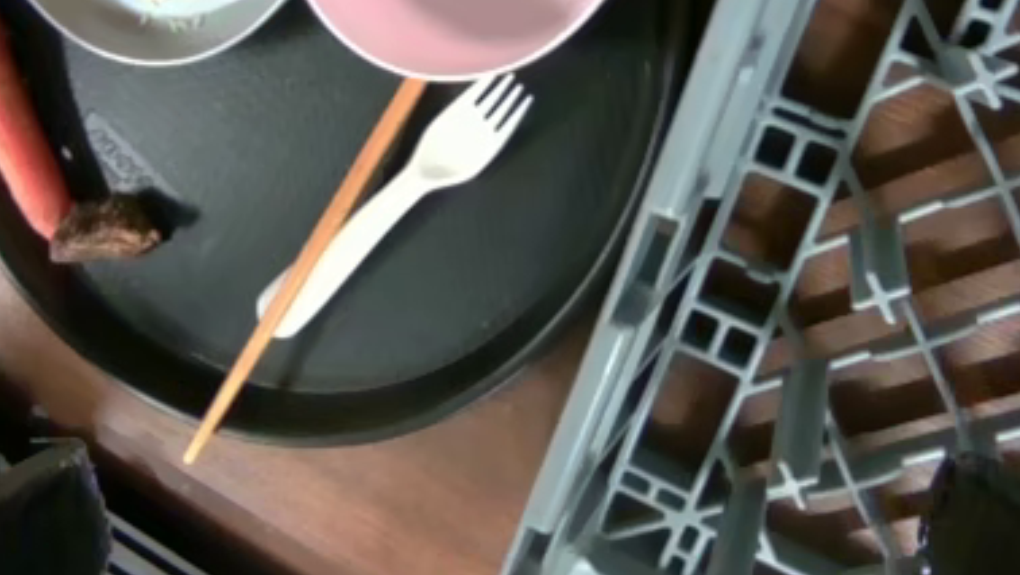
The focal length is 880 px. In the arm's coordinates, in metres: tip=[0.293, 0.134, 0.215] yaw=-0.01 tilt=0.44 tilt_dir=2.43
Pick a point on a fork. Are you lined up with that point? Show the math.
Fork: at (465, 136)
Where the gripper would land: (733, 196)
Error right in the picture ≈ -0.099 m
Error up in the picture ≈ 0.014 m
Picture right, in the arm's axes = (cos(yaw), sin(yaw)) = (cos(-0.01), sin(-0.01)) = (1.000, -0.010)
Picture up, in the arm's axes = (-sin(yaw), cos(yaw)) = (0.010, 1.000)
Move = error right × picture right + error up × picture up = -0.099 × (1.000, -0.010) + 0.014 × (0.010, 1.000) = (-0.099, 0.015) m
New position = tip + move = (0.293, 0.134) + (-0.099, 0.015) = (0.194, 0.149) m
Length of the move = √((-0.099)² + 0.015²) = 0.100 m
Lined up (within 0.02 m)? 0.100 ≥ 0.02, so no
